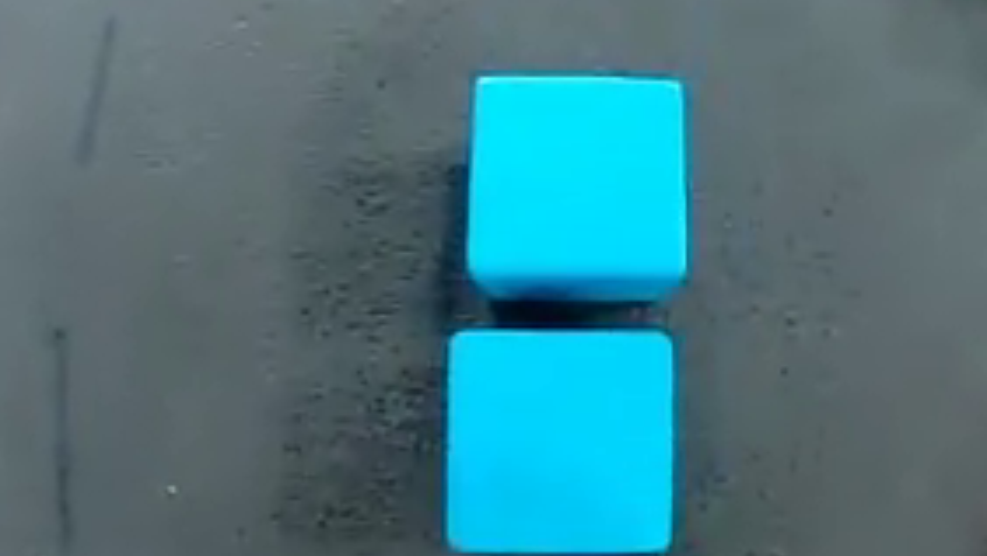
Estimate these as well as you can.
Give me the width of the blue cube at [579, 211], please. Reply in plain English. Measured across, the blue cube at [579, 211] comes to 3.0 cm.
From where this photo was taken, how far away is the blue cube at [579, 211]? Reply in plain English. The blue cube at [579, 211] lies at roughly 9.9 cm from the camera.
